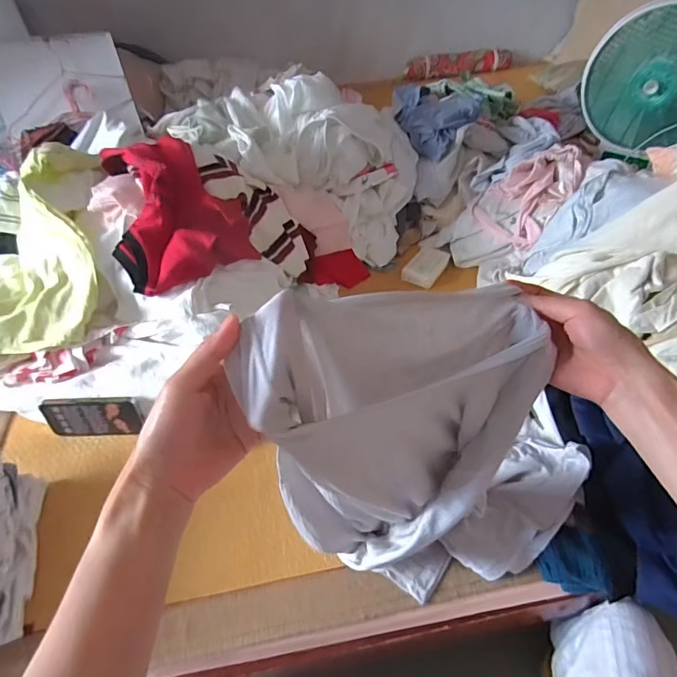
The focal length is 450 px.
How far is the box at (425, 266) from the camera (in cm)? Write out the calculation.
Edges: (438, 248), (412, 284)
Actual size: about 9.2 cm
Apparent size = sqrt((438 - 412)^2 + (284 - 248)^2) = 44 px
Depth = focal length * actual size / apparent size = 450 * 9.2 / 44 = 94.1 cm
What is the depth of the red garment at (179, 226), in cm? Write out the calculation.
Edges: (139, 143), (189, 283)
Actual size: about 24.8 cm
Apparent size = sqrt((189 - 139)^2 + (283 - 143)^2) = 149 px
Depth = focal length * actual size / apparent size = 450 * 24.8 / 149 = 74.9 cm
